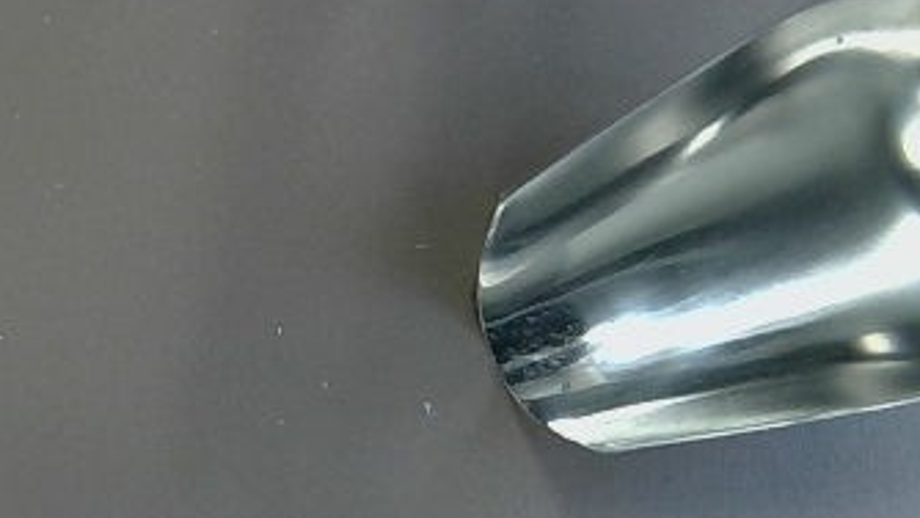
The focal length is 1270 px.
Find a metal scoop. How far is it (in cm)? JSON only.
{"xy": [866, 210], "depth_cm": 29.8}
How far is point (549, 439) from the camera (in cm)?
32.7
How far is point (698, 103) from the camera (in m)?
0.31
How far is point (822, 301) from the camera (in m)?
0.30
